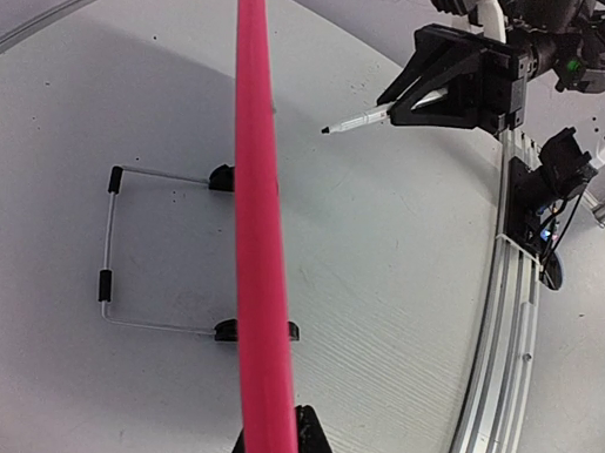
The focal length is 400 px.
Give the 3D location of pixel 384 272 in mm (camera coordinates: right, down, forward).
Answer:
(91, 51, 435)

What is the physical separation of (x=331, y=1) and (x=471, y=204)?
1.505ft

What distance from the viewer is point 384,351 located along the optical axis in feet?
1.270

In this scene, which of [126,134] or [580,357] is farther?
[580,357]

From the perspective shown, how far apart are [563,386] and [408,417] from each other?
0.270 meters

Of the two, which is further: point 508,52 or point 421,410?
point 421,410

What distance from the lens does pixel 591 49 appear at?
10.90 inches

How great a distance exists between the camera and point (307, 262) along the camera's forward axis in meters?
0.404

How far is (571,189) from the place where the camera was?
1.605 ft

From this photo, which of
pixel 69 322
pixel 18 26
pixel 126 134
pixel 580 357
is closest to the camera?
pixel 69 322

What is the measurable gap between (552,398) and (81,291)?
56.2cm

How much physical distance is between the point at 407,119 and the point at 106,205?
279mm

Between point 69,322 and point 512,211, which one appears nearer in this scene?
point 69,322

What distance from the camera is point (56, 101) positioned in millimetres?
381

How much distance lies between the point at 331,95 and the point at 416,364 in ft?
1.235

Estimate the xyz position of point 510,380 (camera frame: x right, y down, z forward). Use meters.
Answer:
(0.252, 0.186, 0.415)

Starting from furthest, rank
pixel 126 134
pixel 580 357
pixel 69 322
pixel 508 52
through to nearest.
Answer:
pixel 580 357
pixel 126 134
pixel 69 322
pixel 508 52

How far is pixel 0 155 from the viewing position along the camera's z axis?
32.6cm

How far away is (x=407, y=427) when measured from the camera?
354 millimetres

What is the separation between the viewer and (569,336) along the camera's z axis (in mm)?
497

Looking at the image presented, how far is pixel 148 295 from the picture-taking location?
1.073 feet

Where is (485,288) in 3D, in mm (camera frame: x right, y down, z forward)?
(242, 82, 487)

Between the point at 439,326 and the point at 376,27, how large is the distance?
0.553 meters
